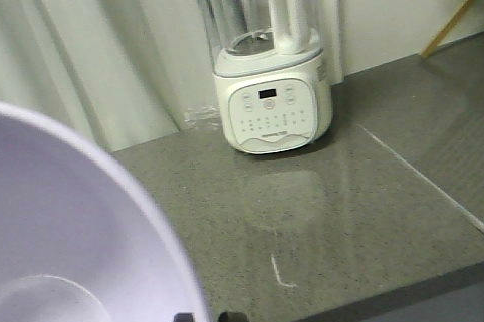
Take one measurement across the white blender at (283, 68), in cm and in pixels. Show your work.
True size: about 18.1 cm
Edge pixels: (215, 80), (324, 61)
Size in the image = sqrt((324 - 215)^2 + (80 - 61)^2) = 111 px
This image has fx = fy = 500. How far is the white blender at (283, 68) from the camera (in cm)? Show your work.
Distance = focal length * true size / size in the image = 500 * 18.1 / 111 = 81.5 cm
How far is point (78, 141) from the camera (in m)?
0.127
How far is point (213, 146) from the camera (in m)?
0.998
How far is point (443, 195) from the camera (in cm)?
71.1
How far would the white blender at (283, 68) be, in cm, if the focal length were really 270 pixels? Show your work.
Distance = focal length * true size / size in the image = 270 * 18.1 / 111 = 44.0 cm
